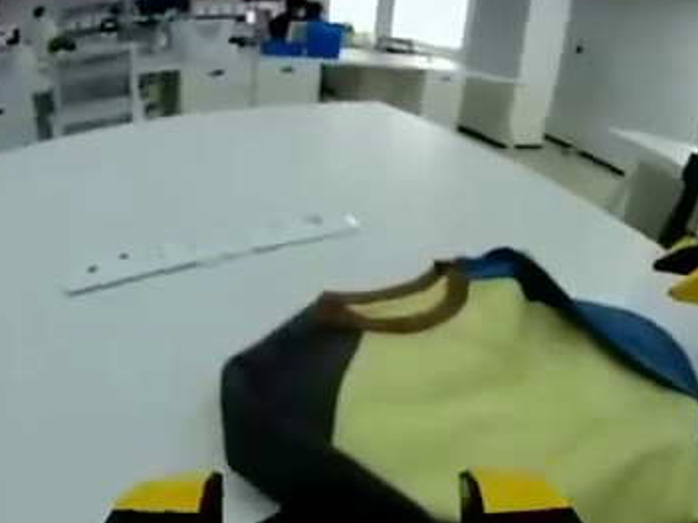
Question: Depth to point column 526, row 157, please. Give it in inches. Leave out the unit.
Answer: 147.5

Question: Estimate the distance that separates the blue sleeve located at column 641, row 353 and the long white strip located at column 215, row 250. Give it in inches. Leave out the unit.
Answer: 15.0

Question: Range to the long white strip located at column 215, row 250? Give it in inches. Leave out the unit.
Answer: 14.5

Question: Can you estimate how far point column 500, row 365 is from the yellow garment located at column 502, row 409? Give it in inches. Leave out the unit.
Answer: 1.5

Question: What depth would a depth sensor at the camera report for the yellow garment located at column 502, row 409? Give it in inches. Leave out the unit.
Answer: 9.6

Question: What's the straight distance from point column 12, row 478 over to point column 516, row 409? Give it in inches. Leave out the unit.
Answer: 12.3

